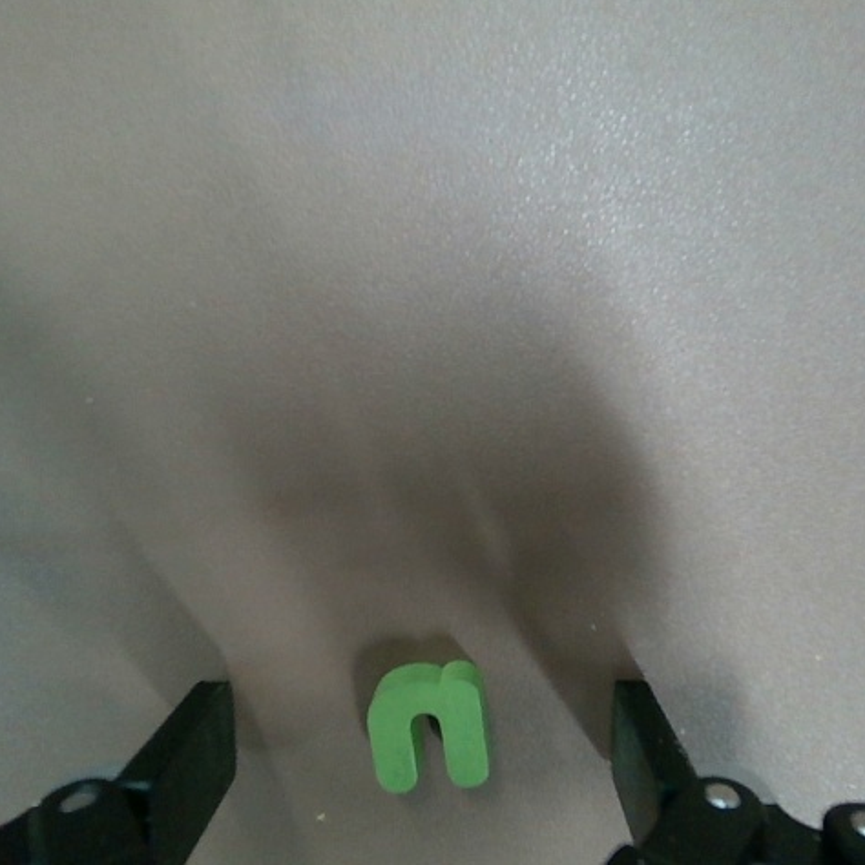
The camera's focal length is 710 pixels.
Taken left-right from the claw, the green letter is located 7 millimeters right.
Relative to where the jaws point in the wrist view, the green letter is 13 millimeters up.
